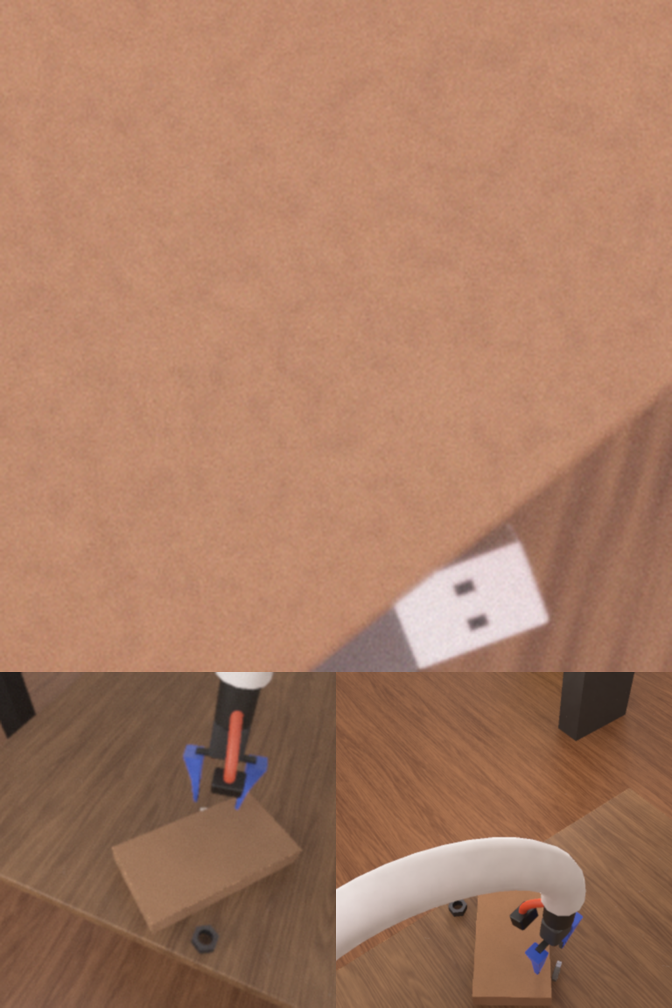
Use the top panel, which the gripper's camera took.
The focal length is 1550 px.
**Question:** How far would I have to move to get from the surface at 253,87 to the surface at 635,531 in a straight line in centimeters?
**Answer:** About 6.9 centimetres

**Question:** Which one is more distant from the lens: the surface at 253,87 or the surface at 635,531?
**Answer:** The surface at 635,531

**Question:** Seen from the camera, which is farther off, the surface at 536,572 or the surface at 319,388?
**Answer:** The surface at 536,572

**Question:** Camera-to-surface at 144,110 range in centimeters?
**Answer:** About 9.0 centimetres

